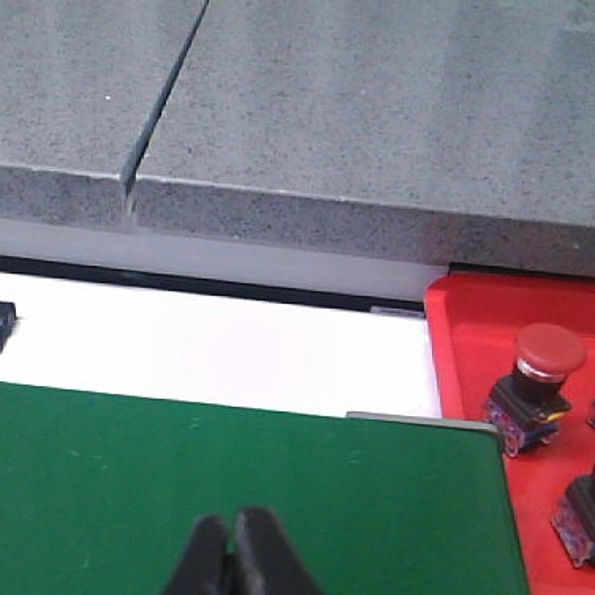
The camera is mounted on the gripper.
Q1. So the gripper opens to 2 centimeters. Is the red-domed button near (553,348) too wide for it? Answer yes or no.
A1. Yes.

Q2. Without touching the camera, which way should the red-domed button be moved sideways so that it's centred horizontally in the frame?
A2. Left.

